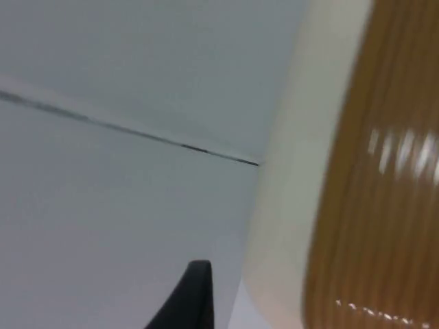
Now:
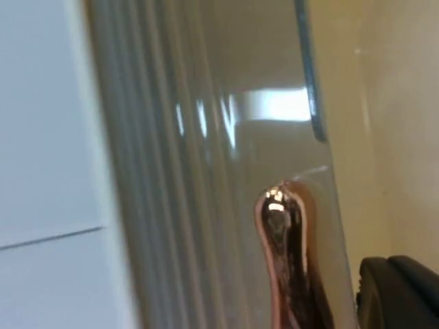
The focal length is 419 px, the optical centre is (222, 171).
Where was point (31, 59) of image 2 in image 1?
out of view
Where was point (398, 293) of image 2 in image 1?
on the gripper
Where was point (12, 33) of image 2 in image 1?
out of view
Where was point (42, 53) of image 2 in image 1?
out of view
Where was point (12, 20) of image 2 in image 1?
out of view
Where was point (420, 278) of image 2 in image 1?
on the gripper
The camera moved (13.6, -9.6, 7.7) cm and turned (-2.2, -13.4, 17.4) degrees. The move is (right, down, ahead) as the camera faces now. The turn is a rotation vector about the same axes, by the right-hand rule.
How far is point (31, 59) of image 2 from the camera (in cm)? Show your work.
Match in image 1: out of view, so can't triangulate
Estimated depth ≈ 39.2 cm
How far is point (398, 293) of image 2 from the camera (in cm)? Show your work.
Match in image 1: it moves with the camera, so can't triangulate
Estimated depth ≈ 9.4 cm
